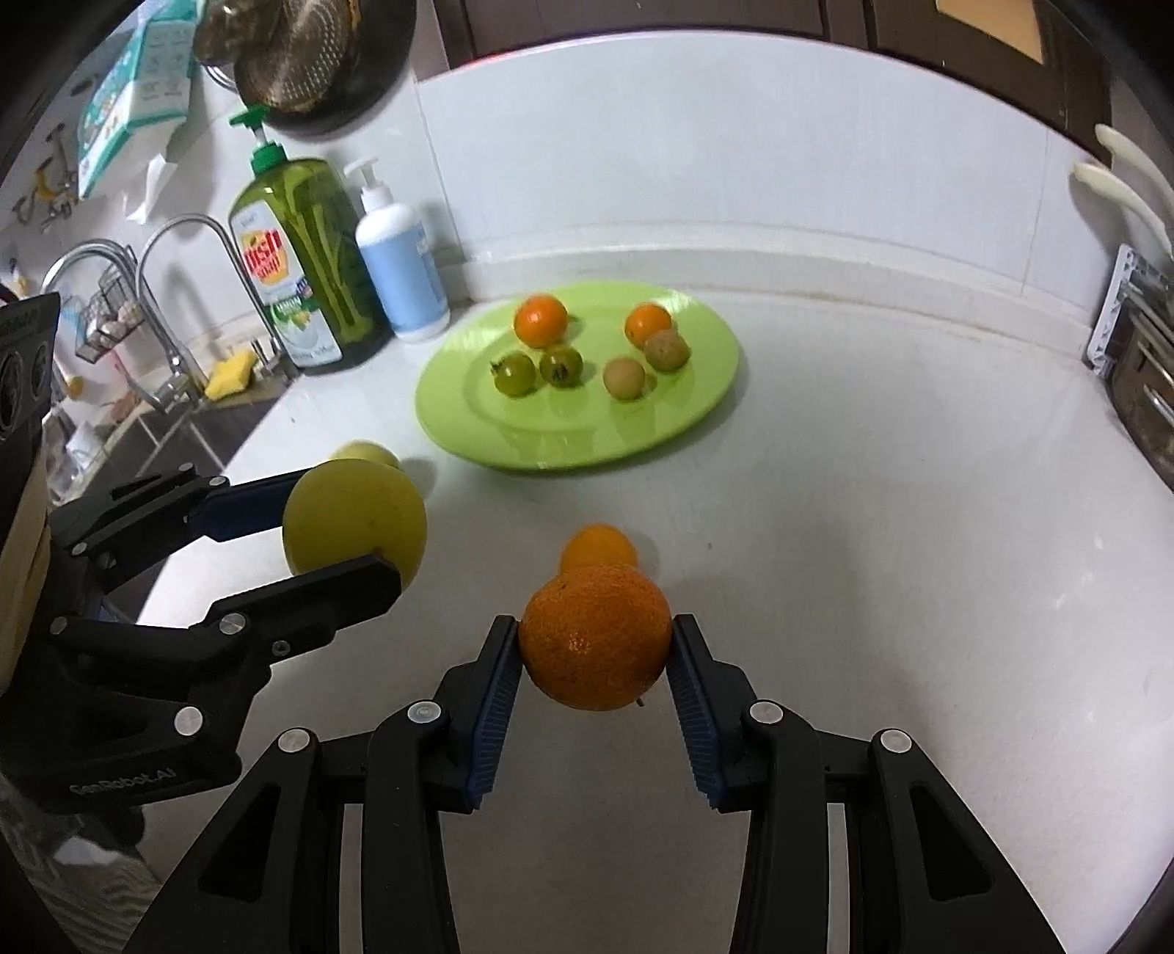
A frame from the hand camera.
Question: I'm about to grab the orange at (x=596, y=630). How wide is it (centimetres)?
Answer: about 3.7 centimetres

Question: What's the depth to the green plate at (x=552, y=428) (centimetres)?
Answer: about 26.7 centimetres

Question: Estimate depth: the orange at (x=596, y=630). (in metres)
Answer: about 0.101 metres

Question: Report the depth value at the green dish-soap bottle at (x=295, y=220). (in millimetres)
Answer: about 262 millimetres

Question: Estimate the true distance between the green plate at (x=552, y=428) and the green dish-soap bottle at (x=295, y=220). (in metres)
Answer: about 0.297 metres

